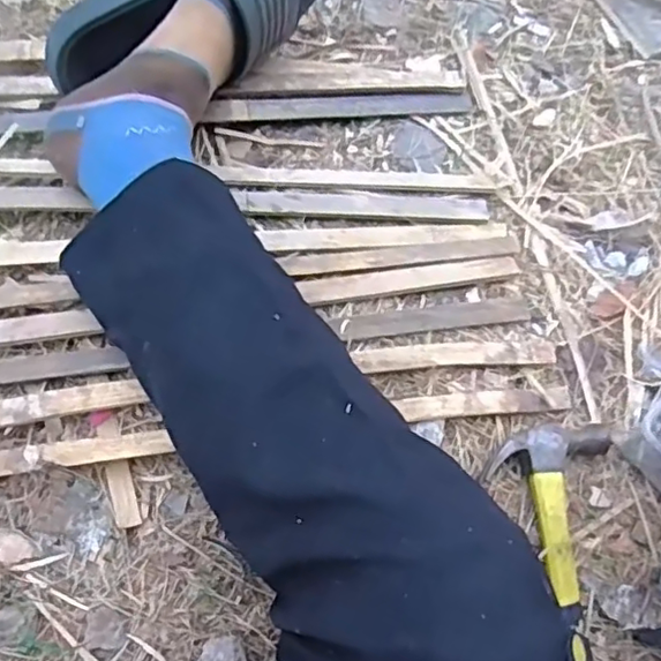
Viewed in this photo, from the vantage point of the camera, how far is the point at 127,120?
1.630ft

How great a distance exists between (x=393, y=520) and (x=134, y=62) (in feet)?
1.281

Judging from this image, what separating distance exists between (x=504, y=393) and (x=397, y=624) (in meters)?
0.264

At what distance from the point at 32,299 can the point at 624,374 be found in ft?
1.521

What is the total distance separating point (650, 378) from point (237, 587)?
0.359 m

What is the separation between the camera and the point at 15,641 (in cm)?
42.0

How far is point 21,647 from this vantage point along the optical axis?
0.421 metres

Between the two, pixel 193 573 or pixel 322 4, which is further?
pixel 322 4

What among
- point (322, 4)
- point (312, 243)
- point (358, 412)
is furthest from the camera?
point (322, 4)

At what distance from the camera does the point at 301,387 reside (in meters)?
0.391

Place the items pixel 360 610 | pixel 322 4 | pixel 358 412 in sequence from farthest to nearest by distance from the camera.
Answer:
pixel 322 4
pixel 358 412
pixel 360 610

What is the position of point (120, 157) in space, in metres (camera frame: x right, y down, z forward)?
(-0.151, -0.121, 0.491)

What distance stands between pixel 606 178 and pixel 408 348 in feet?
0.807

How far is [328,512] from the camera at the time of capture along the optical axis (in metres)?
0.351

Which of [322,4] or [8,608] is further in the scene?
[322,4]

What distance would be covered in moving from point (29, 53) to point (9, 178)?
0.119m

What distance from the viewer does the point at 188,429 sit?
1.408 feet

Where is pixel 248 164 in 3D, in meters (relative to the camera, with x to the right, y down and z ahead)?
(-0.073, -0.139, 0.600)

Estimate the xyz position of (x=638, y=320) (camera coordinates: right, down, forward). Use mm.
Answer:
(242, -4, 573)

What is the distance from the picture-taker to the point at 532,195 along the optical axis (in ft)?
2.005

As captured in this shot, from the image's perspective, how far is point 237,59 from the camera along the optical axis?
57.0cm

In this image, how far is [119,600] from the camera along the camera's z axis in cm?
43.8

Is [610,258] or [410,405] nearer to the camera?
[410,405]
